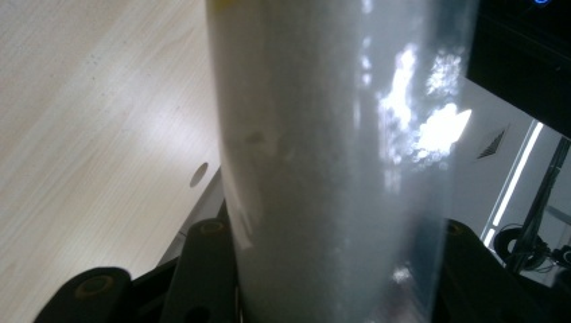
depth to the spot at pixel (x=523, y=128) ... 201.2 cm.
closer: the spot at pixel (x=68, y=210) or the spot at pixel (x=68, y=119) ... The spot at pixel (x=68, y=119).
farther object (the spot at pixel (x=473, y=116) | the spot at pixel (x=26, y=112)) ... The spot at pixel (x=473, y=116).
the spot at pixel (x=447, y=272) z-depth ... 6.1 cm.
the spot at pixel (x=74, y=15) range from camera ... 15.9 cm.
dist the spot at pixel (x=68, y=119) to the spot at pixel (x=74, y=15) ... 6.7 cm.
